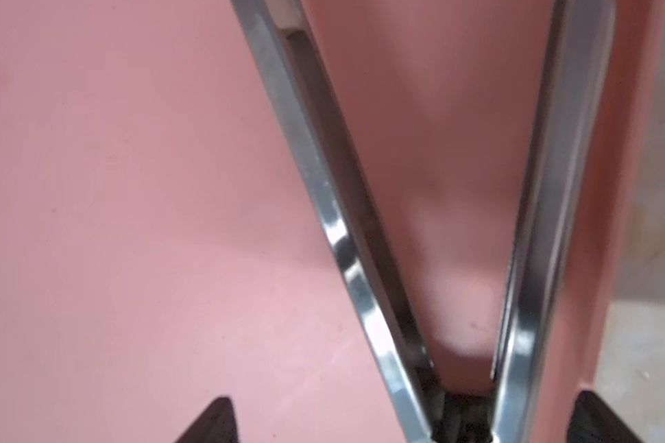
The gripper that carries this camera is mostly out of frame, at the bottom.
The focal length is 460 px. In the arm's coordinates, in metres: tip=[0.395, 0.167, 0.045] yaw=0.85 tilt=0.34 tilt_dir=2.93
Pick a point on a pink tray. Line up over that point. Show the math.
Pink tray: pixel (31, 258)
Where the gripper would land: (402, 392)
Gap right in the image ≈ -0.115 m
Gap up in the image ≈ 0.016 m
Image right, in the arm's axes = (cos(yaw), sin(yaw)) = (cos(0.85), sin(0.85)) = (0.660, 0.751)
Image up, in the arm's axes = (-sin(yaw), cos(yaw)) = (-0.751, 0.660)
Move = gap right × image right + gap up × image up = -0.115 × (0.660, 0.751) + 0.016 × (-0.751, 0.660) = (-0.088, -0.076) m
Target = tip + move = (0.395, 0.167) + (-0.088, -0.076) = (0.307, 0.091) m
Distance to move = √((-0.088)² + (-0.076)²) = 0.116 m
Lined up before moving (within 0.02 m)? 0.116 ≥ 0.02, so no
